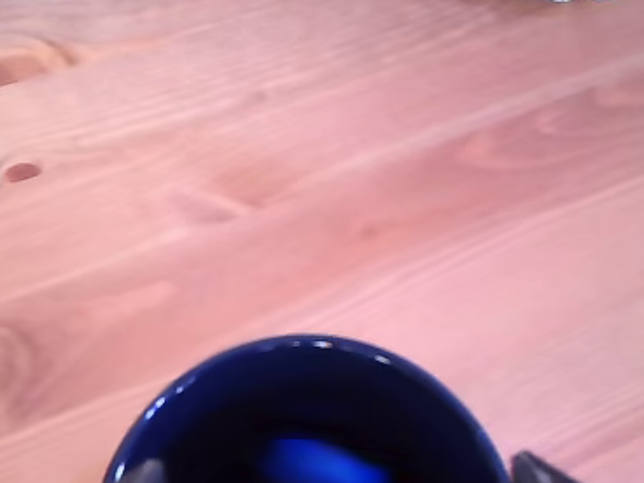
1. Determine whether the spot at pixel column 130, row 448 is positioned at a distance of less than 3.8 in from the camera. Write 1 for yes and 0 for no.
0
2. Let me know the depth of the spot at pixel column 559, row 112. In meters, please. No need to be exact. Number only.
0.34
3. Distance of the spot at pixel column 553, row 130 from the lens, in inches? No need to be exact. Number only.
13
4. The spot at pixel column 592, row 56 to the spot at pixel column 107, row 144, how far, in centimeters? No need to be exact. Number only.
21
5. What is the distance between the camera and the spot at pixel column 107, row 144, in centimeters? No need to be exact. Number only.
31
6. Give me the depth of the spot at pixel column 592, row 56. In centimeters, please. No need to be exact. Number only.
36
